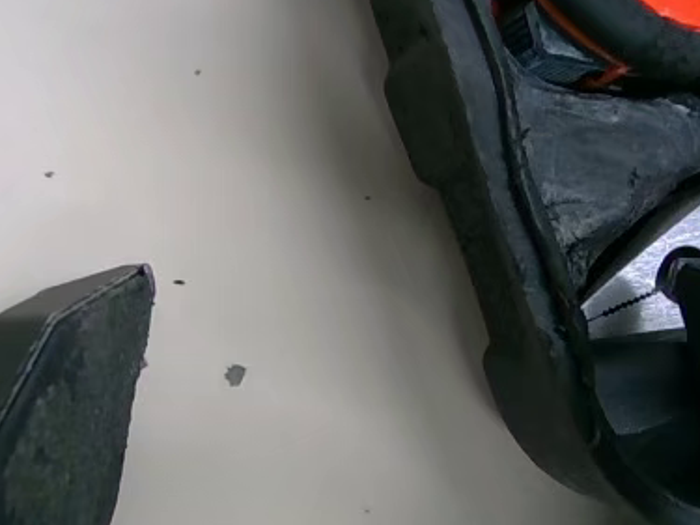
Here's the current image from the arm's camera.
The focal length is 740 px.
<question>Which one is deeper in the image, point (x=223, y=85) or point (x=83, y=466)? Answer in a sentence.</question>
<answer>I'd go with point (x=223, y=85).</answer>
<question>the depth at point (x=672, y=269)? [inches] Tell me briefly.</question>
<answer>About 4.3 inches from the camera.</answer>
<question>Find the distance between point (x=674, y=68) and the camera. [inches] Answer in a sentence.</question>
<answer>The camera is 4.6 inches from point (x=674, y=68).</answer>
